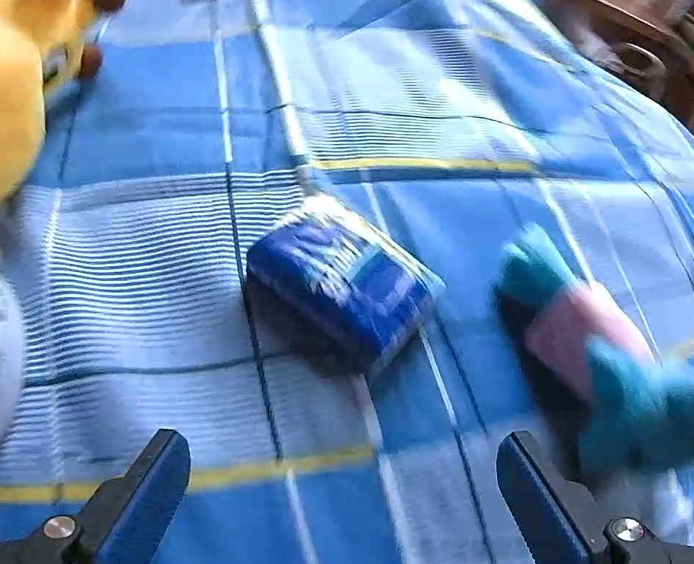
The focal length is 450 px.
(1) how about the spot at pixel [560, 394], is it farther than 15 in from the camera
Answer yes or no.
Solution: no
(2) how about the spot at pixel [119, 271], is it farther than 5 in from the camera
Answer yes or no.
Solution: yes
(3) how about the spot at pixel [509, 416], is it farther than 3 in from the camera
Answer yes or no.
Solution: yes
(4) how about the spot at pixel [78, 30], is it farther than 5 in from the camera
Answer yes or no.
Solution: yes
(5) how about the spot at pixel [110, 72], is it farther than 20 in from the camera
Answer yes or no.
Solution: no
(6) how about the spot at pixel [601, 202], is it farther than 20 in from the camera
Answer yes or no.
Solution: no
